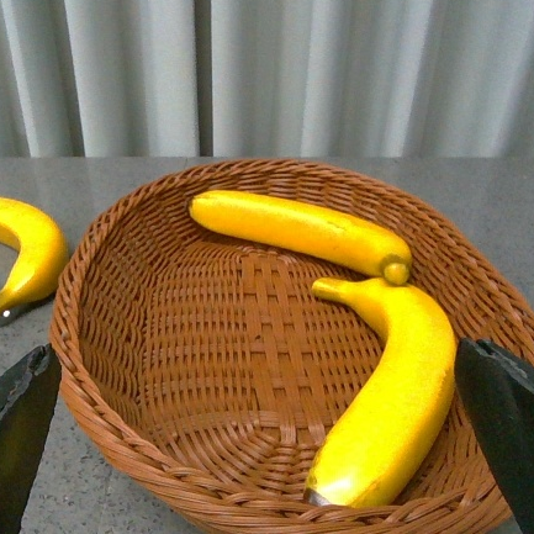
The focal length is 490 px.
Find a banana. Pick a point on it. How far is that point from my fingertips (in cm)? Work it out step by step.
Where the fingertips would meet: pixel (241, 354), depth ≈ 10.0 cm
Banana: pixel (338, 237), depth ≈ 36.5 cm
Forward = object depth − fingertip depth = 36.5 − 10.0 = 26.5 cm
Right of the fingertips ≈ 9.3 cm
Down from the fingertips ≈ -2.7 cm
Total distance = √(forward² + right² + down²) = √(26.5² + 9.3² + (-2.7)²) = 28.2 cm
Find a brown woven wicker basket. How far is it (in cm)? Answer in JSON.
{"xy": [211, 374], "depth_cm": 29.5}
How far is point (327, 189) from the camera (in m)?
0.423
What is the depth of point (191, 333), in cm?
32.7
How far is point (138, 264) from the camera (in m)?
0.372
